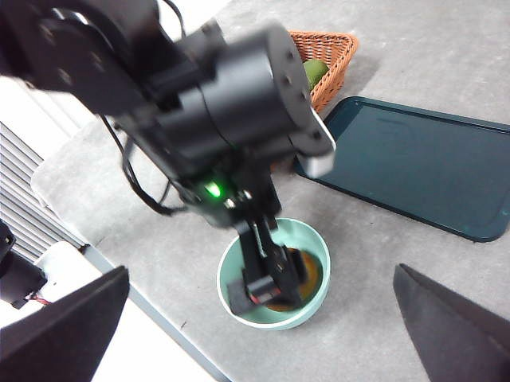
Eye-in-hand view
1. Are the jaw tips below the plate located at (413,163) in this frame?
Yes.
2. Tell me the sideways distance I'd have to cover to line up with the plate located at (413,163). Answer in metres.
Right 0.19 meters.
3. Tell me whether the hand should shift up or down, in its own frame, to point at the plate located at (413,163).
Down.
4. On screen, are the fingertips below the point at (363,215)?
Yes.
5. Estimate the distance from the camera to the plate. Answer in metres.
0.45 meters.
